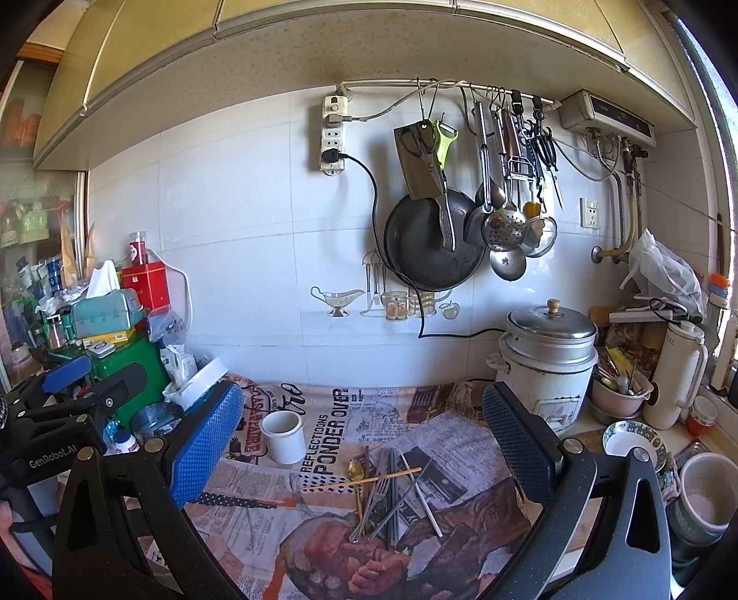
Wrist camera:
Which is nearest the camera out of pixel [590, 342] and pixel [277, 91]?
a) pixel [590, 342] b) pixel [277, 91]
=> a) pixel [590, 342]
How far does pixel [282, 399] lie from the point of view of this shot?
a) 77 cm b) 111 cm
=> a) 77 cm
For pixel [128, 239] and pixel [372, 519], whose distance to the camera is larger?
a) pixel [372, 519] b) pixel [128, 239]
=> b) pixel [128, 239]
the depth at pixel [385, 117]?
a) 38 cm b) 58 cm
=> b) 58 cm
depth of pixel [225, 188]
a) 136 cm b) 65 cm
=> b) 65 cm
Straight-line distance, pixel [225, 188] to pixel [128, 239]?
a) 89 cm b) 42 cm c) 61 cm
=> b) 42 cm
